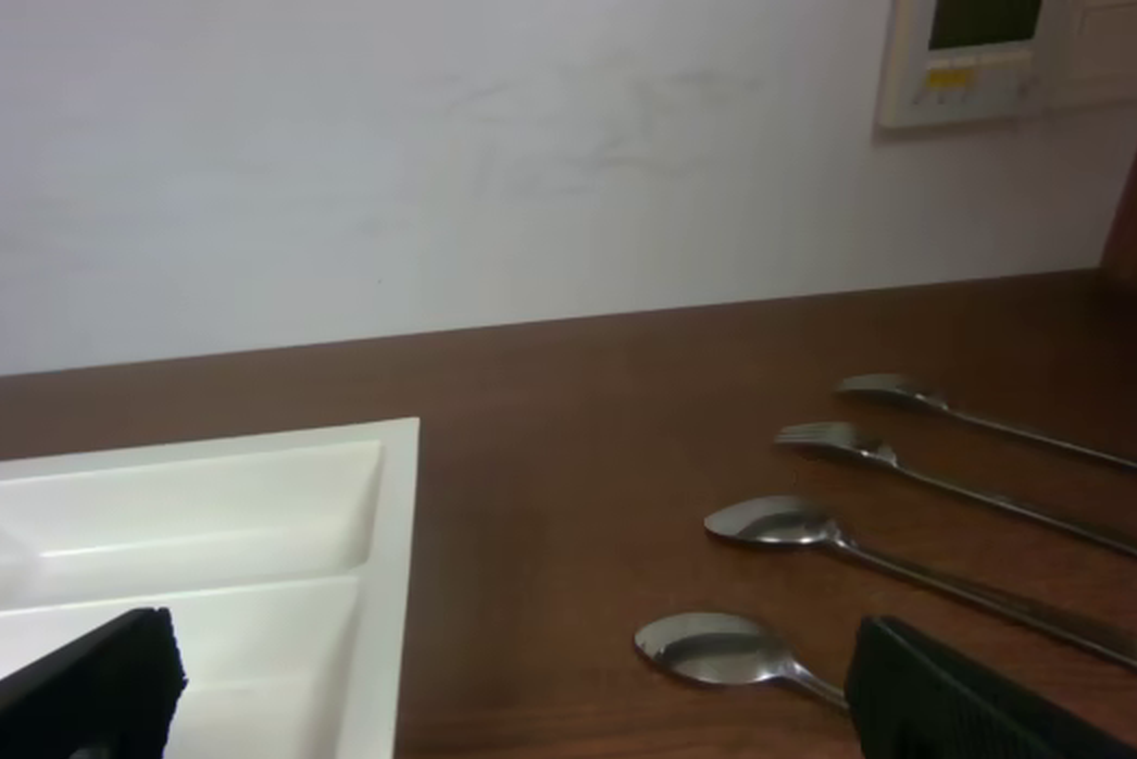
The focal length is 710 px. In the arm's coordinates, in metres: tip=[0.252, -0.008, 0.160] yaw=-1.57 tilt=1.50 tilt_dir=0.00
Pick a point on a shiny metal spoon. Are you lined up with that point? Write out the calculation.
Shiny metal spoon: at (714, 649)
Where the gripper would land if lowered straight down: below the image
Gap right in the image: about 0.073 m
Gap up in the image: about 0.144 m
Image right, in the arm's axes = (cos(yaw), sin(yaw)) = (cos(-1.57), sin(-1.57)) = (0.001, -1.000)
Image up, in the arm's axes = (-sin(yaw), cos(yaw)) = (1.000, 0.001)
Move = gap right * image right + gap up * image up = 0.073 * (0.001, -1.000) + 0.144 * (1.000, 0.001) = (0.144, -0.073) m
Target = tip + move = (0.252, -0.008) + (0.144, -0.073) = (0.396, -0.081) m
Length of the move = sqrt(0.144^2 + (-0.073)^2) = 0.161 m
Lined up (within 0.02 m)? 0.161 >= 0.02, so no
